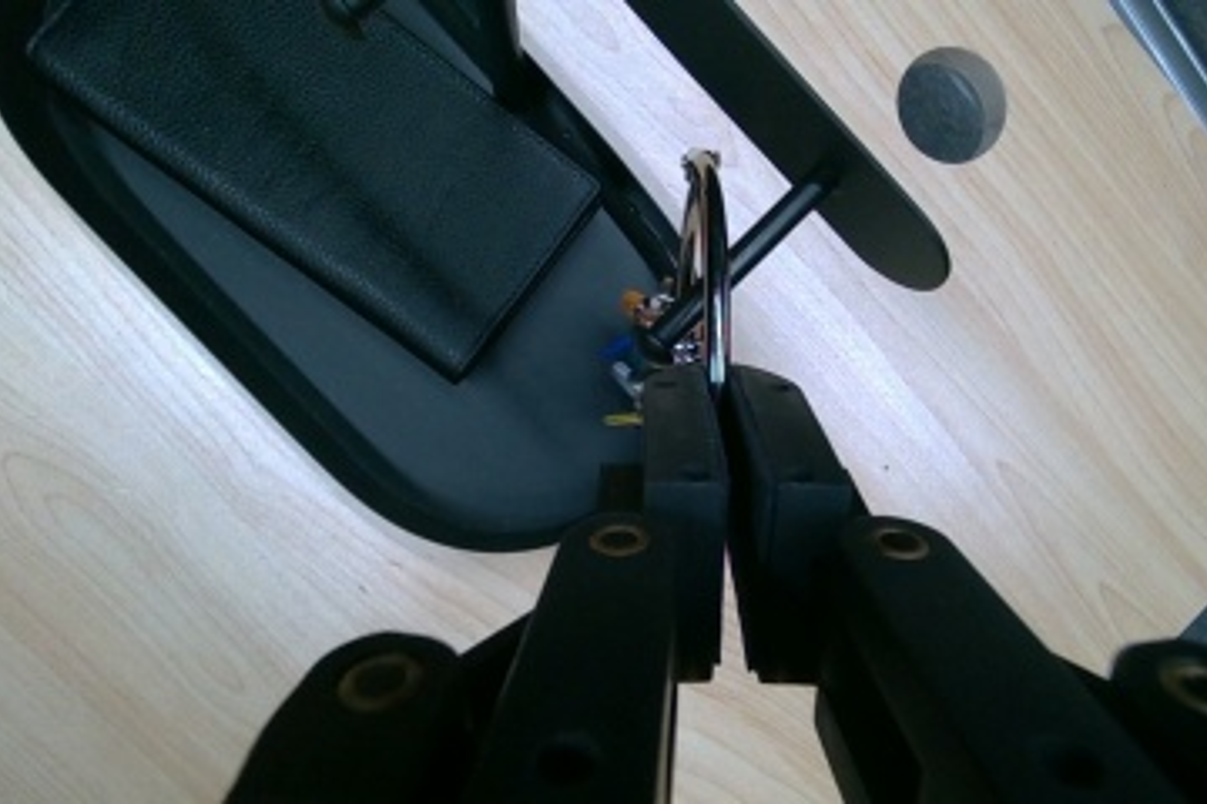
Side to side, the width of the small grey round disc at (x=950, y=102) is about 5 centimetres.
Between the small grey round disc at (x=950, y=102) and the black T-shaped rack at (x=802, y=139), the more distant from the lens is the small grey round disc.
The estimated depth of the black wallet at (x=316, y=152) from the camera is 28 centimetres.
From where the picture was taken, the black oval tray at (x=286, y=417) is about 28 centimetres away.
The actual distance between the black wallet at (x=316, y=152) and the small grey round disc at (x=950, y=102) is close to 26 centimetres.
